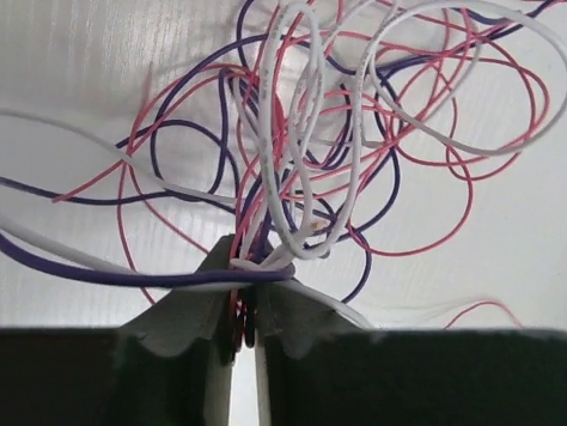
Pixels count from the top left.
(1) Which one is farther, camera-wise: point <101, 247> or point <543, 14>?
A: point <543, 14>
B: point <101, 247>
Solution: A
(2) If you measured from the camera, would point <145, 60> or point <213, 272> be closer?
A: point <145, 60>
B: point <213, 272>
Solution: B
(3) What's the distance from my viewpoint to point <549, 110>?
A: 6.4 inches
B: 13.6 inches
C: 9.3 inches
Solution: C
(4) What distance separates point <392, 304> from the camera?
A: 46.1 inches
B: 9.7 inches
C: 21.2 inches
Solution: B
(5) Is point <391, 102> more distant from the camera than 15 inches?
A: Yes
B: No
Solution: B
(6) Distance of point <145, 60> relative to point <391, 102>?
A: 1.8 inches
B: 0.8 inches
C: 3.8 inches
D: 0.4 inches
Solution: C
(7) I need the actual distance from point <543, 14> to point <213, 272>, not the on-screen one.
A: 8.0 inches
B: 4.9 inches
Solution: A
